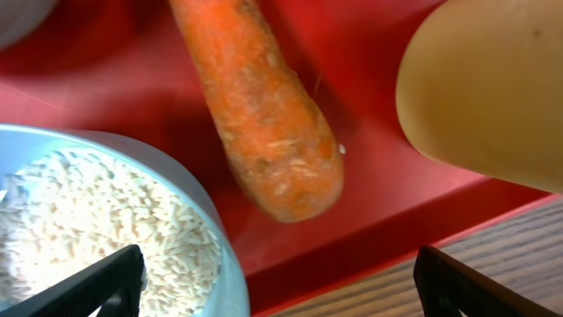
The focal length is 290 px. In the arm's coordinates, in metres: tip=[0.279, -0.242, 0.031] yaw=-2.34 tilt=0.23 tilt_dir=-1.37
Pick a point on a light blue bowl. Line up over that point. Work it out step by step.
Light blue bowl: pixel (28, 142)
Where the gripper would land: (268, 209)
Gap right in the image ≈ -0.089 m
Gap up in the image ≈ 0.035 m
Image right, in the arm's axes = (cos(yaw), sin(yaw)) = (cos(-2.34), sin(-2.34)) = (-0.696, -0.718)
Image up, in the arm's axes = (-sin(yaw), cos(yaw)) = (0.718, -0.696)
Move = gap right × image right + gap up × image up = -0.089 × (-0.696, -0.718) + 0.035 × (0.718, -0.696) = (0.087, 0.040) m
New position = tip + move = (0.279, -0.242) + (0.087, 0.040) = (0.366, -0.202) m
Distance to move = √(0.087² + 0.040²) = 0.096 m
Lined up before moving (within 0.02 m)? 0.096 ≥ 0.02, so no
